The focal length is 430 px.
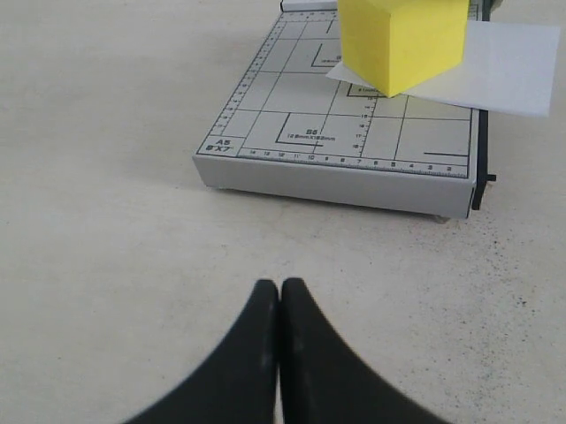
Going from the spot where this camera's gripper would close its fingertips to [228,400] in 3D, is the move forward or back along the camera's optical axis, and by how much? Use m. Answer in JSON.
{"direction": "back", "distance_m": 0.056}

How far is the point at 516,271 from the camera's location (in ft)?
0.775

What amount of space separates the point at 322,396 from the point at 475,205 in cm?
21.2

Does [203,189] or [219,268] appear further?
[203,189]

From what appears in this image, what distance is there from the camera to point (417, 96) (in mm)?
293

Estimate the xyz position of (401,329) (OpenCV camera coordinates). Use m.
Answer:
(0.062, 0.071, 0.226)

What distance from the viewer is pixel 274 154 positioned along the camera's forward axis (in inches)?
11.13

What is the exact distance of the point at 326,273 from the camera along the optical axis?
0.258 meters

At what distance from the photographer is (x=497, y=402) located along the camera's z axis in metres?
0.196

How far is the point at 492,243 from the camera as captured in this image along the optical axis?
0.250 metres

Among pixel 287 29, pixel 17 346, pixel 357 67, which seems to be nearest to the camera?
pixel 17 346

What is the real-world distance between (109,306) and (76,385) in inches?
1.85

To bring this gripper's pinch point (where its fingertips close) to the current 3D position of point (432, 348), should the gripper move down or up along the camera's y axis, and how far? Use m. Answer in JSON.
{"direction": "down", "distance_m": 0.045}

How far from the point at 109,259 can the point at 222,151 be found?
107 millimetres

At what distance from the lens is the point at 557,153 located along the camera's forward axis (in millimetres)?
286

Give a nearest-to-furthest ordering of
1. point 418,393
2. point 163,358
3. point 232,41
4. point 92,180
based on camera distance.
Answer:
point 418,393
point 163,358
point 92,180
point 232,41

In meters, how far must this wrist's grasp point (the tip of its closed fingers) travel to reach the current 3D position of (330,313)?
0.128

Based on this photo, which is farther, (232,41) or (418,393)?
(232,41)

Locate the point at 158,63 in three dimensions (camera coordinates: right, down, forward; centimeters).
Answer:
(-13.5, -14.3, 48.1)

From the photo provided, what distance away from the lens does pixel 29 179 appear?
14.95 inches

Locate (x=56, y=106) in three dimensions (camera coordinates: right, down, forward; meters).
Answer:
(-0.236, -0.091, 0.460)

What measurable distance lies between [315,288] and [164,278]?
0.319ft

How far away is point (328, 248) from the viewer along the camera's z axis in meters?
0.270

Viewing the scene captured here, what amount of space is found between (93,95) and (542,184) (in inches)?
16.39

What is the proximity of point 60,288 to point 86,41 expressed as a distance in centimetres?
38.7

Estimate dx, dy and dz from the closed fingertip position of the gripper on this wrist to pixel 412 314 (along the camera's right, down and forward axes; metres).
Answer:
(0.070, 0.032, 0.110)

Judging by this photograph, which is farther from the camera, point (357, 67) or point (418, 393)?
point (357, 67)
